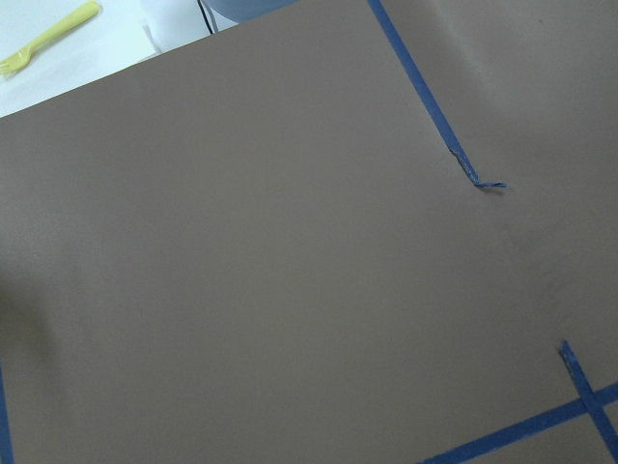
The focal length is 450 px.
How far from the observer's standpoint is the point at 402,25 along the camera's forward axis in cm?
40.6

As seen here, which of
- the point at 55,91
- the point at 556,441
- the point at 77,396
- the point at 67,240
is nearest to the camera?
the point at 556,441

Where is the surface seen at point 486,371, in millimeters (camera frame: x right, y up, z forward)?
(123, -95, 312)

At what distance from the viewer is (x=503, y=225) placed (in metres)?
0.34

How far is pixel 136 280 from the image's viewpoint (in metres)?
0.36

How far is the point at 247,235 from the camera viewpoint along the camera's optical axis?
0.36 metres

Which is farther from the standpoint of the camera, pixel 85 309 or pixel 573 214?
pixel 85 309

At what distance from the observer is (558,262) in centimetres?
32.8

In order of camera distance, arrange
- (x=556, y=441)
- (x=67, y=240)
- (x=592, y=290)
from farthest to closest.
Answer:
(x=67, y=240)
(x=592, y=290)
(x=556, y=441)

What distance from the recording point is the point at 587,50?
37.6 cm

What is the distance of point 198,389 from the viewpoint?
1.089ft

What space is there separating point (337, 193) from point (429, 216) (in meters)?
0.07

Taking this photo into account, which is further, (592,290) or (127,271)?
(127,271)

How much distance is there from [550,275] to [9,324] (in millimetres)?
424

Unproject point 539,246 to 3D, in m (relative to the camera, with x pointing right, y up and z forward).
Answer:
(0.170, -0.009, 0.333)

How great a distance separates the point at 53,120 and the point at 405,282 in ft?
1.16

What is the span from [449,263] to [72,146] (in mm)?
344

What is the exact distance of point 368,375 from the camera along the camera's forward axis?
32.1 centimetres

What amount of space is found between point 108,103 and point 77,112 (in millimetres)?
31

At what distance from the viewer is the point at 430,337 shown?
1.061ft

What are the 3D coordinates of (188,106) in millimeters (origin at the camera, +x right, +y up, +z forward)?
(-109, 116, 407)

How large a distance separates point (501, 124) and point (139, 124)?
1.029 feet

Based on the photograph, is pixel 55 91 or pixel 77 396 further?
pixel 55 91
